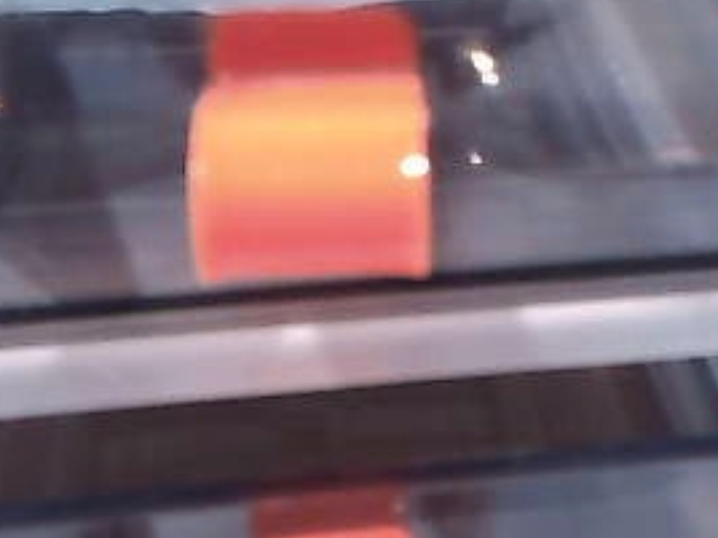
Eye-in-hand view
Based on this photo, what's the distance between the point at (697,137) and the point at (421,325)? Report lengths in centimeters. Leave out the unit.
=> 3
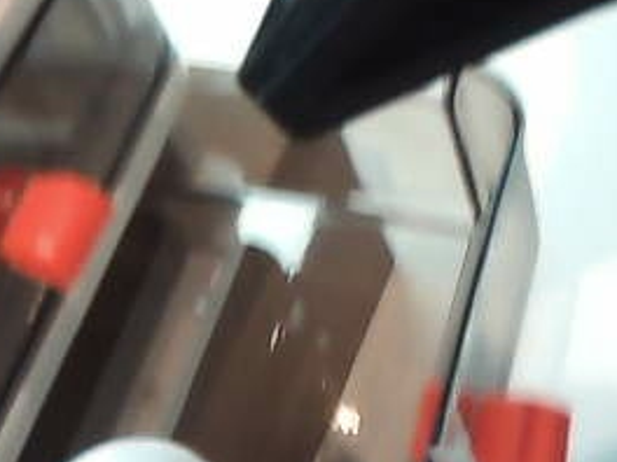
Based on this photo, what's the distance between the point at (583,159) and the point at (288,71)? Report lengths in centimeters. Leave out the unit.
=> 25
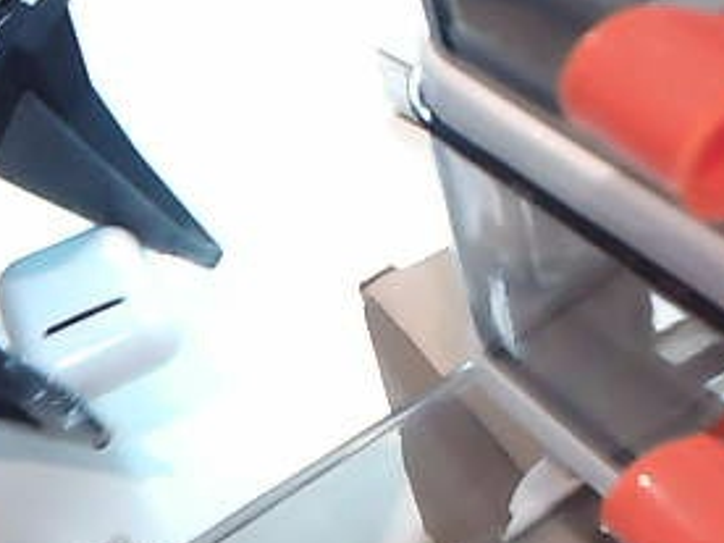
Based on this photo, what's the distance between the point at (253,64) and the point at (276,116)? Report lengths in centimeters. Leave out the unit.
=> 4
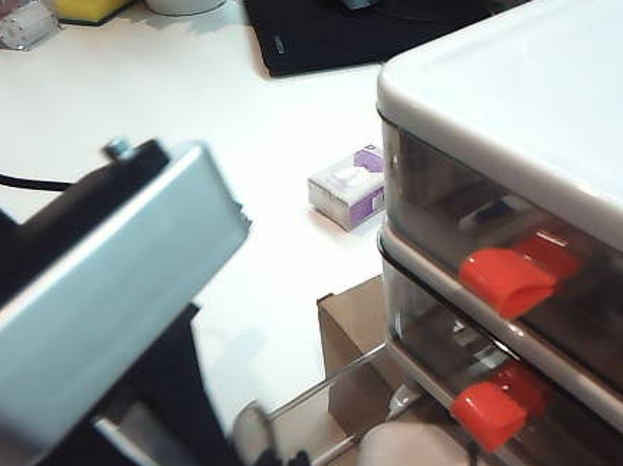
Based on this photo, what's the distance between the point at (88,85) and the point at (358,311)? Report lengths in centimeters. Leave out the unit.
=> 57
